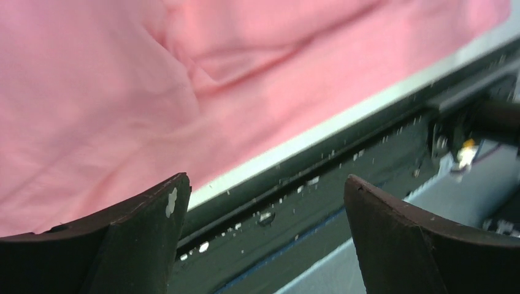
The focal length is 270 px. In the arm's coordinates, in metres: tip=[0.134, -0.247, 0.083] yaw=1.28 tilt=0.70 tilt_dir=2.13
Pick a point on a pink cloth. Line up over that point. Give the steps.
Pink cloth: pixel (156, 88)
Going straight down, the gripper lands at: (219, 142)
Error right in the image ≈ -0.042 m
Error up in the image ≈ 0.045 m
Image right, in the arm's axes = (cos(yaw), sin(yaw)) = (cos(1.28), sin(1.28)) = (0.287, 0.958)
Image up, in the arm's axes = (-sin(yaw), cos(yaw)) = (-0.958, 0.287)
Move = error right × image right + error up × image up = -0.042 × (0.287, 0.958) + 0.045 × (-0.958, 0.287) = (-0.055, -0.027) m
Target = tip + move = (0.134, -0.247) + (-0.055, -0.027) = (0.079, -0.274) m
Length of the move = √((-0.055)² + (-0.027)²) = 0.061 m
Lined up to begin with (within 0.02 m)? 0.061 ≥ 0.02, so no
